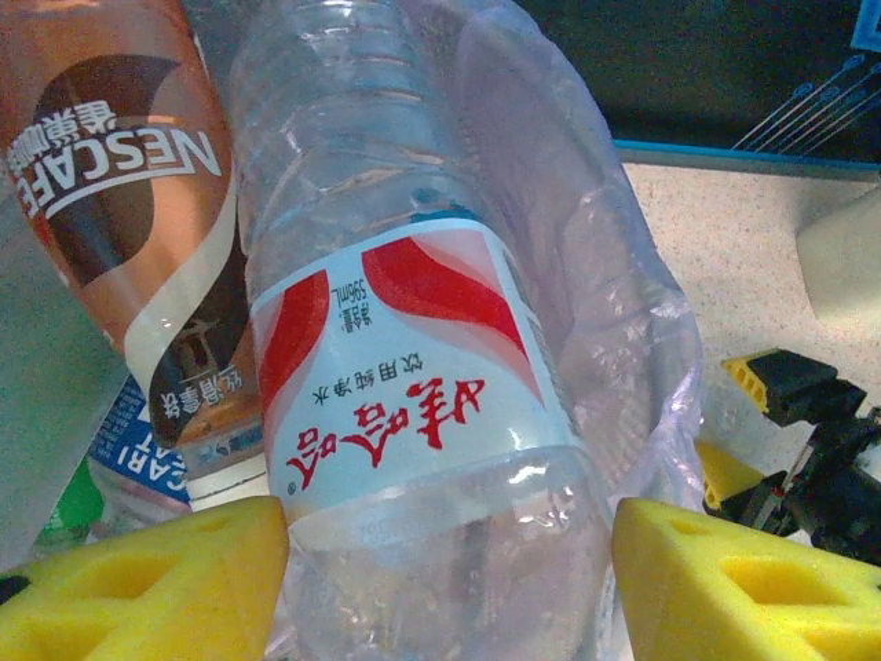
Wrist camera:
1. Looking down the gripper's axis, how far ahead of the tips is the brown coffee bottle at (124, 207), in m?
0.054 meters.
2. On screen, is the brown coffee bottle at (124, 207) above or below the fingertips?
Above.
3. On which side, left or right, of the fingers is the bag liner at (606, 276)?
Right.
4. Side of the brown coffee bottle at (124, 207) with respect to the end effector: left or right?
Left.
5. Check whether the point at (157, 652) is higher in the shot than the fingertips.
No.
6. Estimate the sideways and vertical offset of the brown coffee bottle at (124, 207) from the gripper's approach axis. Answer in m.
0.075 meters left; 0.042 meters up.
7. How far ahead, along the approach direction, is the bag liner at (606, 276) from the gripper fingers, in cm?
6.4 centimeters.
